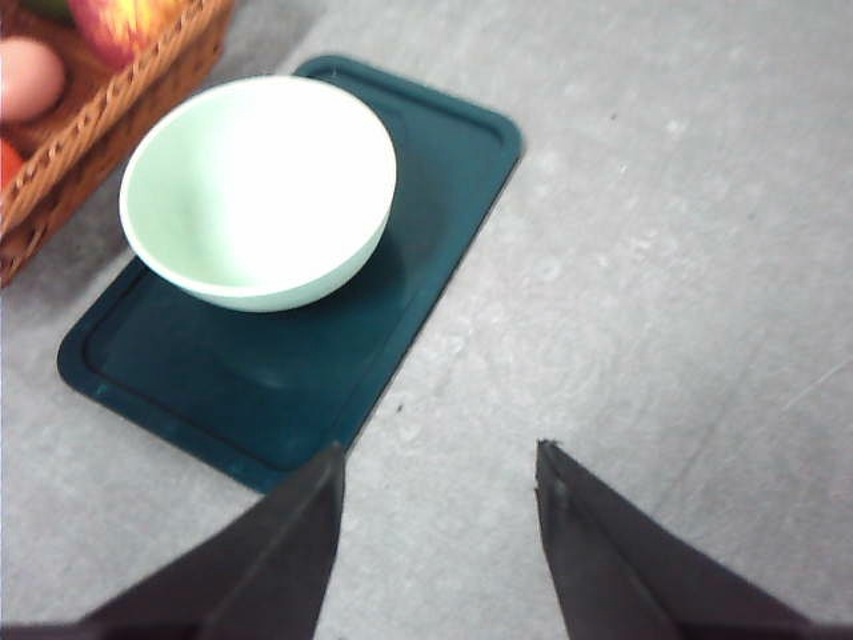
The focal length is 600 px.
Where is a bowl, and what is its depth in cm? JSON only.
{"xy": [256, 196], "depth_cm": 34.5}
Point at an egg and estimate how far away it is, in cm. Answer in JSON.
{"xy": [31, 67], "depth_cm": 35.9}
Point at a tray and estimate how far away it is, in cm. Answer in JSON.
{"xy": [249, 392], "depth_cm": 31.2}
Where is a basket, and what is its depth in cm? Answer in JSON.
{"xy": [72, 147], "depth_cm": 31.0}
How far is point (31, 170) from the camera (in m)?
0.297
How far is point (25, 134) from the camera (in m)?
0.384
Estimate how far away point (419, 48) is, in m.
0.431
